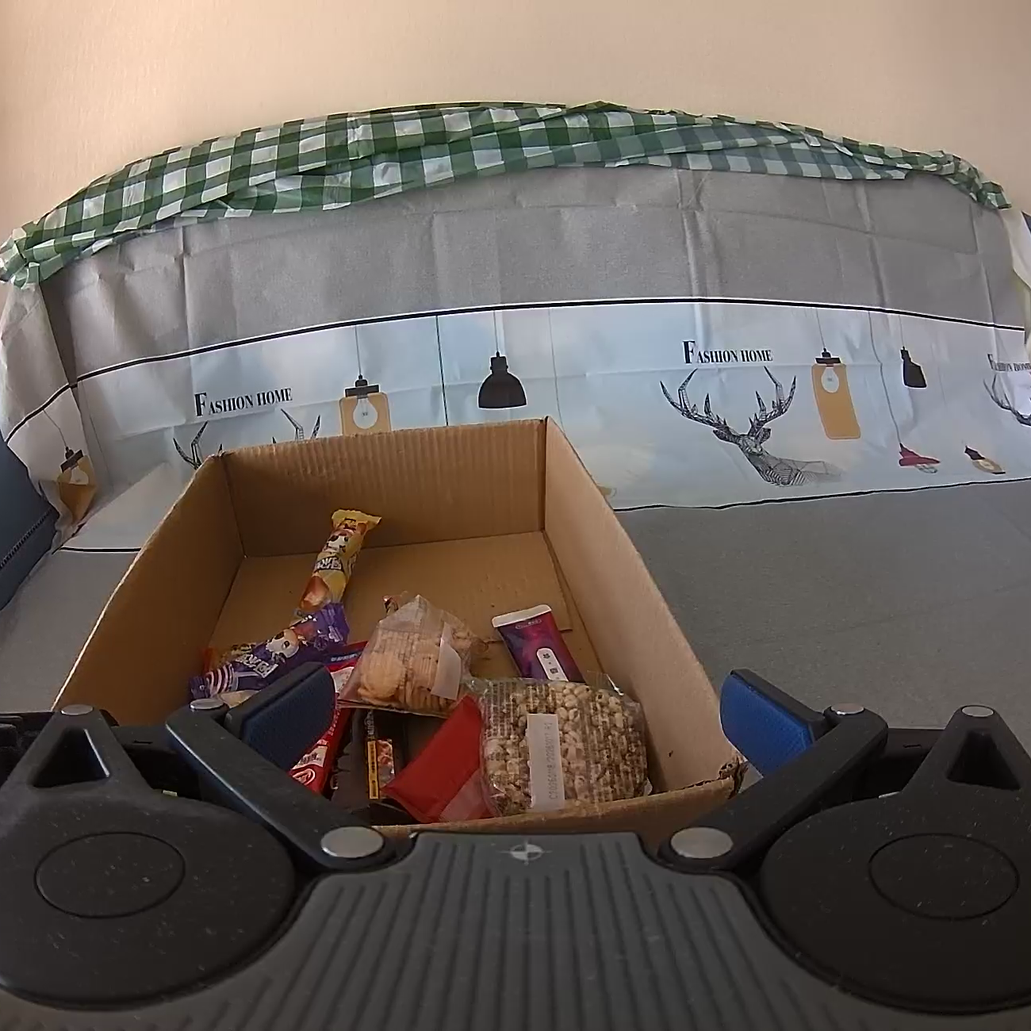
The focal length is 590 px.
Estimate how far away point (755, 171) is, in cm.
66.6
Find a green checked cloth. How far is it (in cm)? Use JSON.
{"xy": [454, 151], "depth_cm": 60.7}
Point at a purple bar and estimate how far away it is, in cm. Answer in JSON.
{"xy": [271, 653], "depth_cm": 33.9}
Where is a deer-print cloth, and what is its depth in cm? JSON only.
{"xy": [692, 381], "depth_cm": 71.9}
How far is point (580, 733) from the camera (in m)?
0.274
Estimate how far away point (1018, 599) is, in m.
0.420
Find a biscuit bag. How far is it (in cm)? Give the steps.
Location: (411, 653)
Edge pixels: (370, 639), (459, 693)
Apparent size = sqrt((459 - 370)^2 + (693 - 639)^2) = 104 px
True size ≈ 5.8 cm
Distance = focal length * true size / apparent size = 590 * 5.8 / 104 = 32.9 cm
